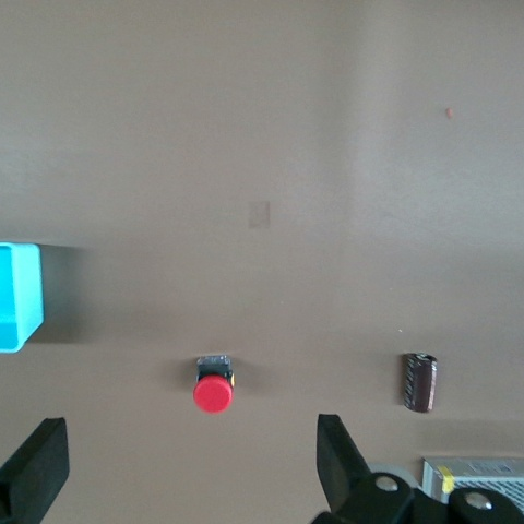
Let's figure out how wide the red button is. [centimeters] Leave out the unit.

3.8

How far does the camera sit from the red button? [centimeters] Leave out the unit.

41.7

